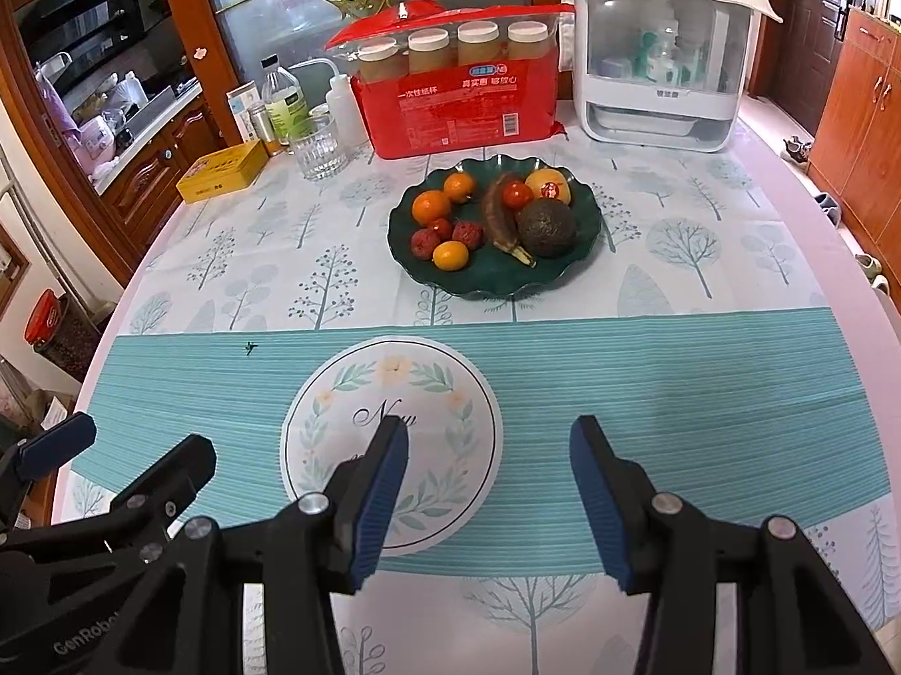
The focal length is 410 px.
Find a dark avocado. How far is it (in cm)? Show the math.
Location: (544, 222)
Edges: (544, 198), (549, 257)
Size in pixels = √((549 - 544)² + (257 - 198)²) = 59 px
Physical size ≈ 6.0 cm
Distance = focal length × physical size / size in pixels = 410 × 6.0 / 59 = 41.7 cm
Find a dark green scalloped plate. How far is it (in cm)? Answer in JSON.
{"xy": [492, 273], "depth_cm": 42.2}
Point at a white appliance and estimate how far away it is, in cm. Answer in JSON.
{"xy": [658, 42], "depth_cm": 43.1}
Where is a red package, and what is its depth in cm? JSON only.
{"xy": [503, 99], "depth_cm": 51.1}
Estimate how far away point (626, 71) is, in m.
0.469
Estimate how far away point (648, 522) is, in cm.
7.2
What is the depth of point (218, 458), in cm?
32.3
